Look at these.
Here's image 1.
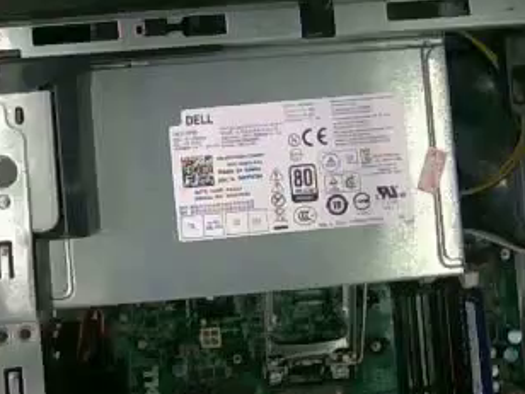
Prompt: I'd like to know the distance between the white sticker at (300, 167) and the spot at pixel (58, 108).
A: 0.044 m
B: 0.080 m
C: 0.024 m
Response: B

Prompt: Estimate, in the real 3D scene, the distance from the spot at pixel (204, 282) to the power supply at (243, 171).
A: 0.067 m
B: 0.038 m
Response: B

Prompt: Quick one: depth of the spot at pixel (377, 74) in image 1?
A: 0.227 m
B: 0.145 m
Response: A

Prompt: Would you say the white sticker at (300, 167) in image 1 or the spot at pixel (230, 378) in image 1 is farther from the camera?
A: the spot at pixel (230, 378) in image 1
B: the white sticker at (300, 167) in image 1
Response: A

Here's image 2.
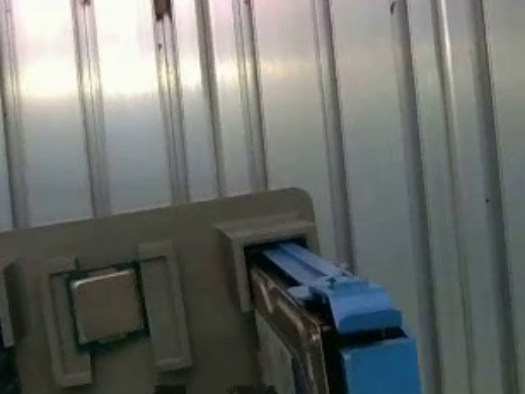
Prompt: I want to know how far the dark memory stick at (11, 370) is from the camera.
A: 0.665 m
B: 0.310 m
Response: B

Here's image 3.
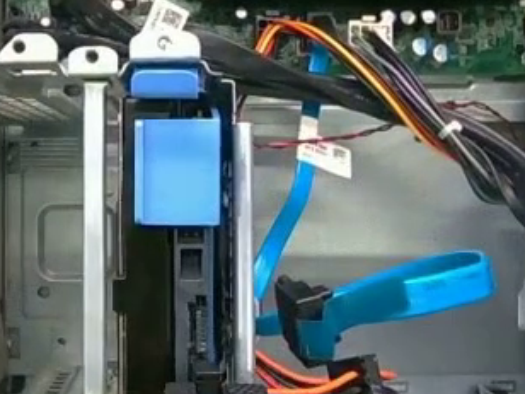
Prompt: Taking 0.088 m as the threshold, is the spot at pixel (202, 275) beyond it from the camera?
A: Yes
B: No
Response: A

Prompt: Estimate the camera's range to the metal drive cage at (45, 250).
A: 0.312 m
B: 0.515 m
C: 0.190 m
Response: A

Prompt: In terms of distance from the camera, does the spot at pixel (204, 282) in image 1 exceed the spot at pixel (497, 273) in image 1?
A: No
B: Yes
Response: A

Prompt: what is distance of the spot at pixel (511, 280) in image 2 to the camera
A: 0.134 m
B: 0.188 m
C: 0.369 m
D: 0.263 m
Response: C

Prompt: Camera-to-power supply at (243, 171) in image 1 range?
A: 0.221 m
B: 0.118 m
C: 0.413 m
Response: A

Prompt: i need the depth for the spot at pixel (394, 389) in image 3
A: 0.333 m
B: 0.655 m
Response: A

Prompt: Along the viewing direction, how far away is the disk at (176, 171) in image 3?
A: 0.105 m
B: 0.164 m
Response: B

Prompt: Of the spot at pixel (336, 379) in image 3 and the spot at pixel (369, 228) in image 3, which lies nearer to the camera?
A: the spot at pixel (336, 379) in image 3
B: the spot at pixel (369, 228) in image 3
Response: A

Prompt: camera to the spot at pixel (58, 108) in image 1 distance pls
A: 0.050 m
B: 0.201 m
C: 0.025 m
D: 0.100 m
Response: B

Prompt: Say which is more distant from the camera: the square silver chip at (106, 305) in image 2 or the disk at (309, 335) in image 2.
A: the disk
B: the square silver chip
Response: B

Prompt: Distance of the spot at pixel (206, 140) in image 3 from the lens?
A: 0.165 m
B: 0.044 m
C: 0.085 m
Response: A

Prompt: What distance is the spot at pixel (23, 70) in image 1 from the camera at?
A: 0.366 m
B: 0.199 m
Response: B

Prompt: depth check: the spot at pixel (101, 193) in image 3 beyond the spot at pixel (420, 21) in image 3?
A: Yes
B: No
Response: B

